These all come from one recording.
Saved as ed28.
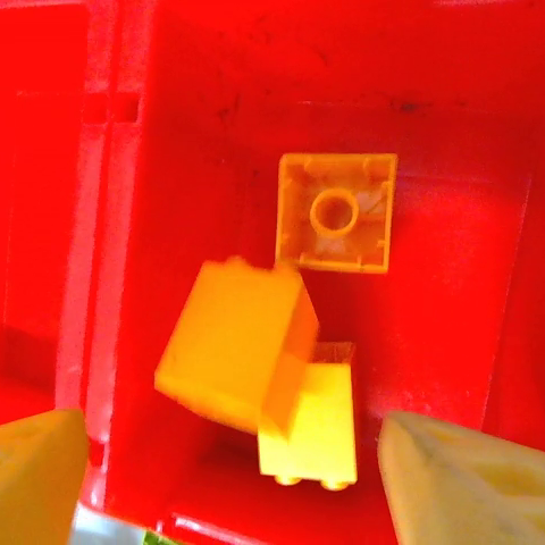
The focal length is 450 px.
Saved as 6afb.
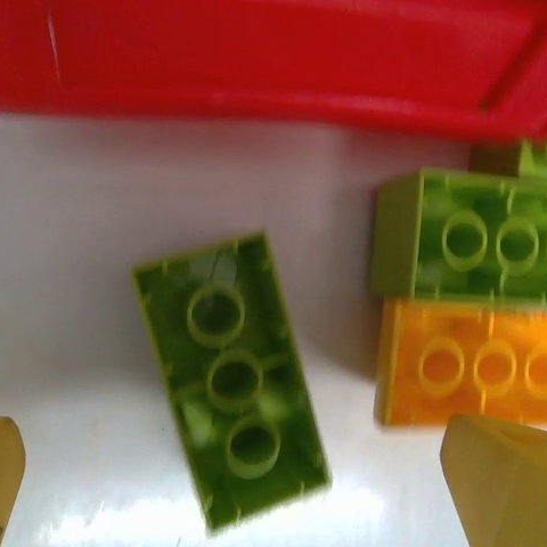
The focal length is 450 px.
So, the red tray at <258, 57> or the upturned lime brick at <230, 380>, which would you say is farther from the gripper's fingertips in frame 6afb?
The red tray
